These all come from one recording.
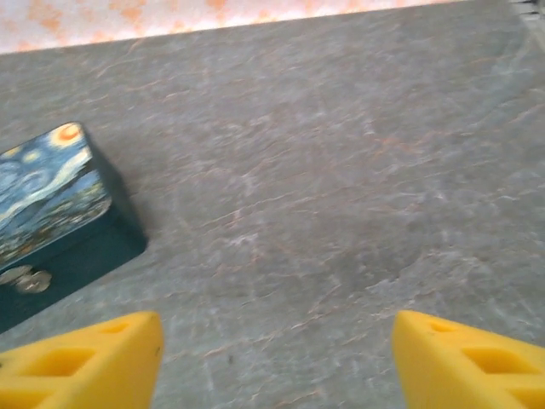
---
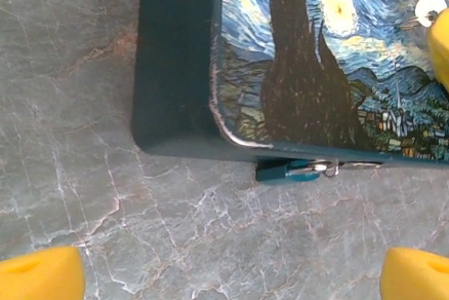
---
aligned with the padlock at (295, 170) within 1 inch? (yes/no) no
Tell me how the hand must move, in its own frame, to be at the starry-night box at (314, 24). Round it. right by 1 inch, up by 1 inch, forward by 3 inches
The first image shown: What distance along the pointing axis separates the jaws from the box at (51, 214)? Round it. 6 inches
